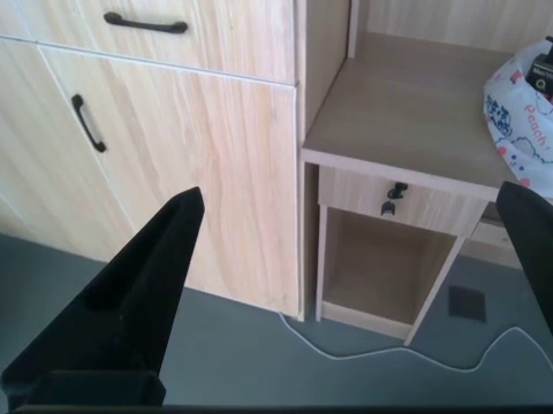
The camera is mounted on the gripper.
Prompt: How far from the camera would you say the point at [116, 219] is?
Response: 94.9 centimetres

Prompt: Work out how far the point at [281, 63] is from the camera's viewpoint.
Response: 51.2 centimetres

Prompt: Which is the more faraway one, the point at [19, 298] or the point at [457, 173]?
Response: the point at [19, 298]

